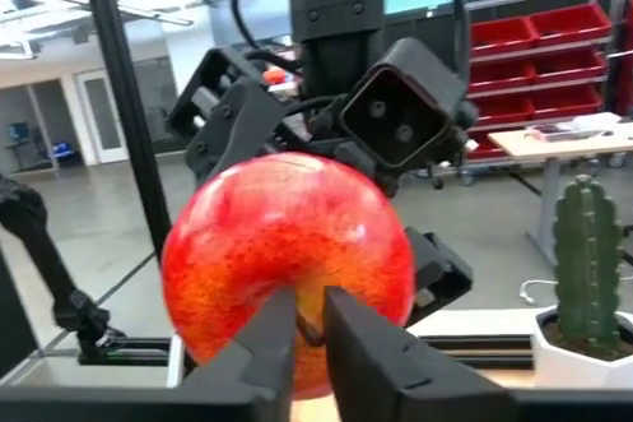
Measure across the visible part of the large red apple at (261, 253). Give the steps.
Physical size ~ 7.1 cm
Edge pixels: (161, 272), (403, 227)
Size in the image = sqrt((403 - 161)**2 + (272 - 227)**2) = 246 px
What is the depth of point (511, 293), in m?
2.325
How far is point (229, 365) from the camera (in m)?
0.064
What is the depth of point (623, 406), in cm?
3.4
